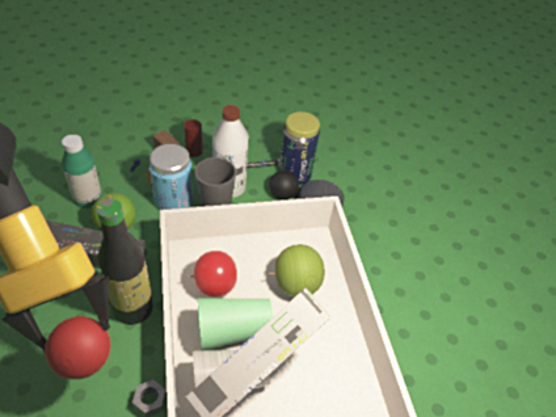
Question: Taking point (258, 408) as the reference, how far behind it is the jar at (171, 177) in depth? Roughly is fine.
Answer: by 16 centimeters

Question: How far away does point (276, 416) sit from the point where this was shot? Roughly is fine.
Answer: I'd estimate 69 centimeters.

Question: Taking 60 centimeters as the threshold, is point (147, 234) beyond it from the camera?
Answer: yes

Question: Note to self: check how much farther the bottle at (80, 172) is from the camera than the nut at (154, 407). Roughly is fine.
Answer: Depth difference is 18 centimeters.

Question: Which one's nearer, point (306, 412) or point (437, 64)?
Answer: That would be point (306, 412).

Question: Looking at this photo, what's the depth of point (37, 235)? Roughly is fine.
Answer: I'd estimate 57 centimeters.

